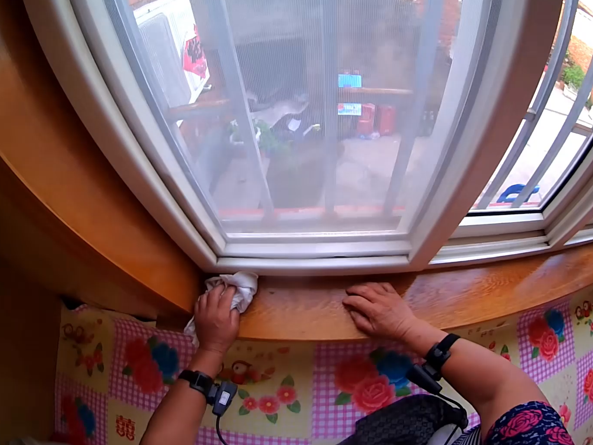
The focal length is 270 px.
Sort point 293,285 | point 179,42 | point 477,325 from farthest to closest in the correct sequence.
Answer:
point 179,42 → point 477,325 → point 293,285

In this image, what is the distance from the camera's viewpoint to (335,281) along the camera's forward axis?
0.519m

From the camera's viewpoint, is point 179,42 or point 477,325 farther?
point 179,42

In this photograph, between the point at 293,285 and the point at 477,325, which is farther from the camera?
the point at 477,325

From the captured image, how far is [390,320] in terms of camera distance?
424 millimetres

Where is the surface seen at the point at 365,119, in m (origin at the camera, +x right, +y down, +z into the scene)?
(0.666, -0.989, 2.367)

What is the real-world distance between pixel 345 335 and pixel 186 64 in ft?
3.866

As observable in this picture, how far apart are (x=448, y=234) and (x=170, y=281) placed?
1.468 ft

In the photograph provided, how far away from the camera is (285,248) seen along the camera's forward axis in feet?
1.597

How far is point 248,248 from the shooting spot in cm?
49.3

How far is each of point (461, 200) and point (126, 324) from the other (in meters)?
0.862

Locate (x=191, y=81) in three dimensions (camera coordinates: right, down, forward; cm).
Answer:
(-47.7, -63.3, 101.7)

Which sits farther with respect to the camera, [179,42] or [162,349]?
[179,42]

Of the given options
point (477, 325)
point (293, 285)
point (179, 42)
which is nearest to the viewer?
point (293, 285)

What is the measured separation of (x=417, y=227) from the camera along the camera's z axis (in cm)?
43.1

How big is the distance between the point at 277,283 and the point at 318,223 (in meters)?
0.182

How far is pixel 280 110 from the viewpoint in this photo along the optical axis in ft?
8.213

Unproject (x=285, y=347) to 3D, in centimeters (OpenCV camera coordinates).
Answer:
(-2.7, 31.1, 61.1)

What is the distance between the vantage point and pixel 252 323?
48.7cm

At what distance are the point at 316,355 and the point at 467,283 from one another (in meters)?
0.395

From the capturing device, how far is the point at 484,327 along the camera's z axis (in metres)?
0.579

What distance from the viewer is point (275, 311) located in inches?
19.65

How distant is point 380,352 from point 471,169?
52.3 cm
